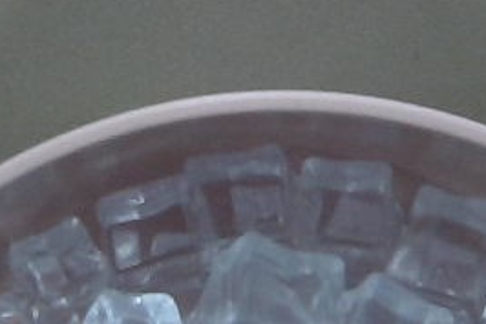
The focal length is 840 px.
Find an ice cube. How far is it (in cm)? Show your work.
Position in the image: (264, 312)
Endpoints: (205, 285), (335, 323)
Apparent span = √((335 − 205)² + (323 − 285)²) = 135 px
Physical span ≈ 2.9 cm
Distance = focal length × physical span ÷ apparent span = 840 × 2.9 ÷ 135 = 18.0 cm
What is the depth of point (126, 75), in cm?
24.2
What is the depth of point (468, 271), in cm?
18.3
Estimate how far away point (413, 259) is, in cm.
18.4
